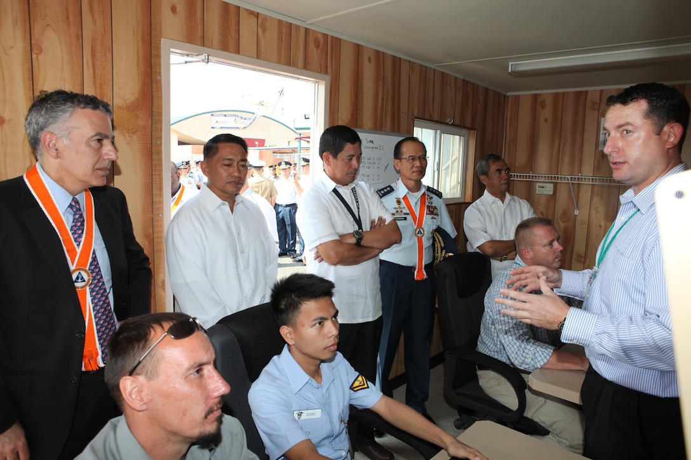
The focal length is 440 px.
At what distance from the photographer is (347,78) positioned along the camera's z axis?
315 cm

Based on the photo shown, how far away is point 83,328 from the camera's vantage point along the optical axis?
150 centimetres

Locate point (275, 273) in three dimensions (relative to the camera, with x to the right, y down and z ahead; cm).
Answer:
(-39, 24, 247)

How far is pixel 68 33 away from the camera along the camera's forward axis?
1.86 meters

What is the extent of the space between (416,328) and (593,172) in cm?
296

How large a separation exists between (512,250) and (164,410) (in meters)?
3.10

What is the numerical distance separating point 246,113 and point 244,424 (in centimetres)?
537

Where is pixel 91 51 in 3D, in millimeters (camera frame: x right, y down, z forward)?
(-1111, -782, 1933)

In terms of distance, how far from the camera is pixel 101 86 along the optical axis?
198 cm

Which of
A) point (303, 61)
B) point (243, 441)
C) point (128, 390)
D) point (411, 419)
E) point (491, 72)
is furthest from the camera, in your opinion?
point (491, 72)

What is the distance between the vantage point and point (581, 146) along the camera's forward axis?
187 inches

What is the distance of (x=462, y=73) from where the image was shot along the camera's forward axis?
4223mm

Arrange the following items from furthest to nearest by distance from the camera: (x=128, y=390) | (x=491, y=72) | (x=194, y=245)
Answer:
(x=491, y=72)
(x=194, y=245)
(x=128, y=390)

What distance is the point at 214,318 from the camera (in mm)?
2092

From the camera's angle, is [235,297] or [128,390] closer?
[128,390]

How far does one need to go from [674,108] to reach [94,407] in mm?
2251

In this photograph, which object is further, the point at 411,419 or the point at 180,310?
the point at 180,310

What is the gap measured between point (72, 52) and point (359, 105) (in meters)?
1.88

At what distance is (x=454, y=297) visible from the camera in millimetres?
2514

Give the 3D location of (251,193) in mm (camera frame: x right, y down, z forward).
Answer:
(-1037, -405, 4863)

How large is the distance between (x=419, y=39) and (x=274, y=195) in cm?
536

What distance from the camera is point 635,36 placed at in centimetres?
293

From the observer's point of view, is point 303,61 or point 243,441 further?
point 303,61
